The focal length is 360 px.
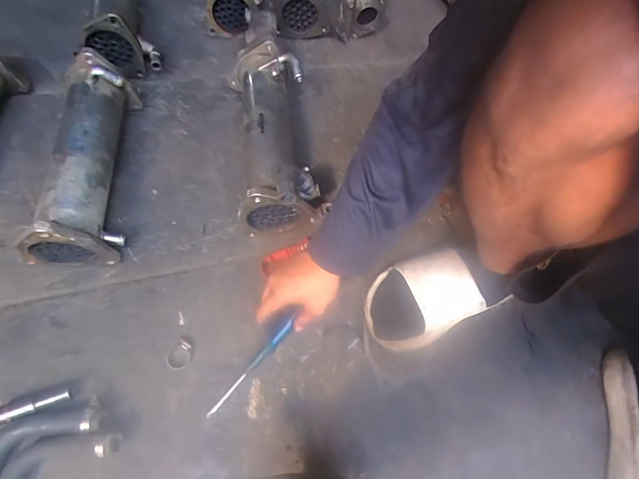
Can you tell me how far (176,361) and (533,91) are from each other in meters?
0.48

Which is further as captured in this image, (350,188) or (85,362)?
(85,362)

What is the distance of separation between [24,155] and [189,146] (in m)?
0.24

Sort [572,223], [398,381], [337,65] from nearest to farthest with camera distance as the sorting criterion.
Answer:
[572,223]
[398,381]
[337,65]

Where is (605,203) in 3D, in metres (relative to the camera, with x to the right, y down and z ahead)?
(0.181, -0.023, 0.229)

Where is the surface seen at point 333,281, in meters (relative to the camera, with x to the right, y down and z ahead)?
(0.016, 0.050, 0.430)

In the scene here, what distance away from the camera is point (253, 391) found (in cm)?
47.7

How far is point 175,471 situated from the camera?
42.7 centimetres

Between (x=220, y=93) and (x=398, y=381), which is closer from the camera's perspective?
(x=398, y=381)

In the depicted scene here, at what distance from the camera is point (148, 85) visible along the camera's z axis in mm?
650

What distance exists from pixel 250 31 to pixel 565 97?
623 mm

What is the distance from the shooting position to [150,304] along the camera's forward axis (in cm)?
51.3

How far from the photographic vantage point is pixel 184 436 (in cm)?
44.1

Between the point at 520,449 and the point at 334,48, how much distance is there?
808 mm

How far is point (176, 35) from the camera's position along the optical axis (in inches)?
26.92

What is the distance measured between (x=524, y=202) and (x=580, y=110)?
0.10 metres

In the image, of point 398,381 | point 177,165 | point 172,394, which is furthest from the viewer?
point 177,165

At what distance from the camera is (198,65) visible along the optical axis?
68.0cm

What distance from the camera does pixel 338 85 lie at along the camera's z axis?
2.483 ft

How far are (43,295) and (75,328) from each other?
0.07 m

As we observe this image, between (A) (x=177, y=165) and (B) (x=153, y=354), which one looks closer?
(B) (x=153, y=354)

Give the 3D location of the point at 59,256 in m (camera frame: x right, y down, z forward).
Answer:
(-0.352, 0.023, 0.488)

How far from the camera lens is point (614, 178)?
210mm
